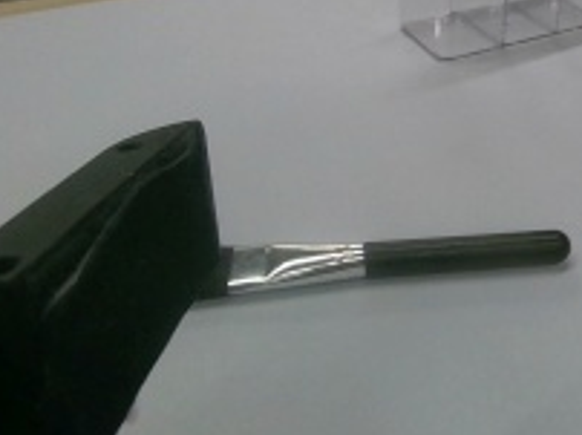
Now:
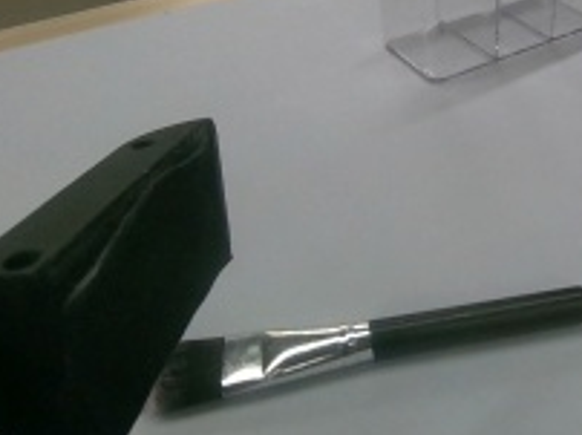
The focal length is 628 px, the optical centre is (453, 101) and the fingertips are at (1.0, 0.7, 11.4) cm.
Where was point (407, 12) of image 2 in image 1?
out of view
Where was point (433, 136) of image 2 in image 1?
[438, 106]
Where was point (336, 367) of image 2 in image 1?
[331, 279]
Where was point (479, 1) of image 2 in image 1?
out of view
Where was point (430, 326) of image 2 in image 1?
[418, 253]
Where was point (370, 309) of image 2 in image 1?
[366, 234]
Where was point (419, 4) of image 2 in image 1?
out of view
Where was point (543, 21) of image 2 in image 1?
[549, 16]
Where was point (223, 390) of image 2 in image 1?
[229, 289]
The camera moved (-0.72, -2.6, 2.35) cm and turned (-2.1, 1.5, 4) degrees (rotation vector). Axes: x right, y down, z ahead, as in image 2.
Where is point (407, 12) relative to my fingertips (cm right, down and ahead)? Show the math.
Match in image 1: out of view, so can't triangulate
Estimated depth ~ 33.3 cm
Right of the camera = (x - centre x) * depth / focal length = (407 - 453) * 33.3 / 628 = -2.4 cm
Down from the camera = (y - centre y) * depth / focal length = (12 - 101) * 33.3 / 628 = -4.7 cm
From the fingertips = (right, down, depth) - fingertips = (-2.4, -4.7, 33.3) - (1.0, 0.7, 11.4) = (-3.4, -5.4, 21.9) cm
Between the fingers? no
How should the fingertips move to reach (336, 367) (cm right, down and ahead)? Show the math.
Match in image 1: (331, 279)
Lens distortion: small
Without the rotation = (331, 279) rotated by (2.1, -1.5, -4) degrees = (327, 264)
Parallax in y = 264 - 367 = -103 px
Pixels from centre = 264 - 101 = 163 px
Depth = (focal length * move down - pixels from centre * move ahead) / parallax = (628 * (-2.6) - 163 * 2.35) / (-103) = (-1632.8 - 383.05) / (-103) = -2015.85 / (-103) = 19.6 cm
Right of the camera = (x - centre x) * depth / focal length = (336 - 453) * 19.6 / 628 = -3.7 cm
Down from the camera = (y - centre y) * depth / focal length = (367 - 101) * 19.6 / 628 = 8.3 cm
From the fingertips = (right, down, depth) - fingertips = (-3.7, 8.3, 19.6) - (1.0, 0.7, 11.4) = (-4.7, 7.6, 8.2) cm
Between the fingers? no
